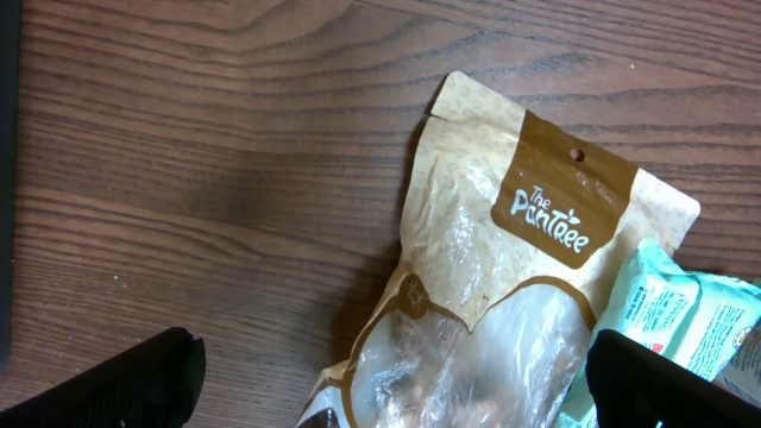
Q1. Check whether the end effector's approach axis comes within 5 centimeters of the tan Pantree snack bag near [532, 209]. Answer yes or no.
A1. no

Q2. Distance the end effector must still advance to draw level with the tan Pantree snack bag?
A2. 9.4 centimeters

